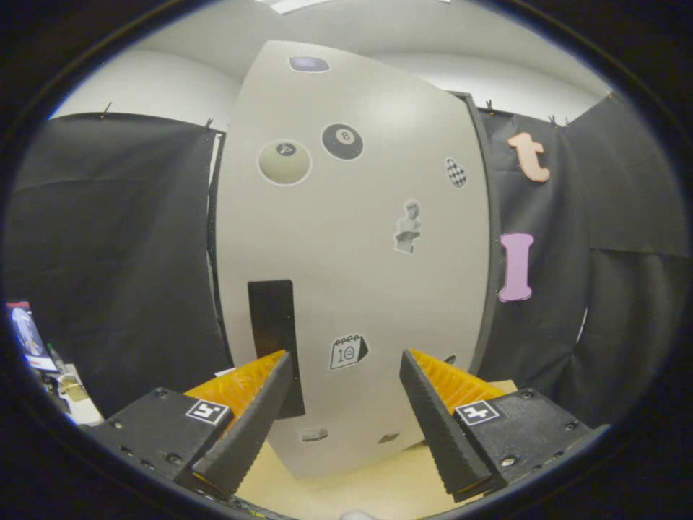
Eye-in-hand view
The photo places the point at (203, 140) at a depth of 0.839 metres.
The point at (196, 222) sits 0.862 metres from the camera.
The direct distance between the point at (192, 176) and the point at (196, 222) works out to 0.243 metres.
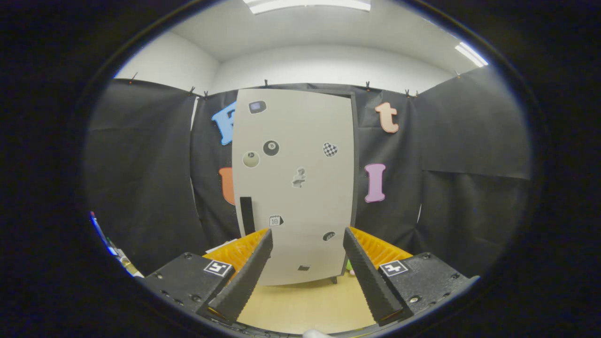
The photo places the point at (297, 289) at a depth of 0.532 metres.
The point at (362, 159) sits 1.018 metres from the camera.
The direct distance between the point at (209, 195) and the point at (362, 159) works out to 1.167 metres.
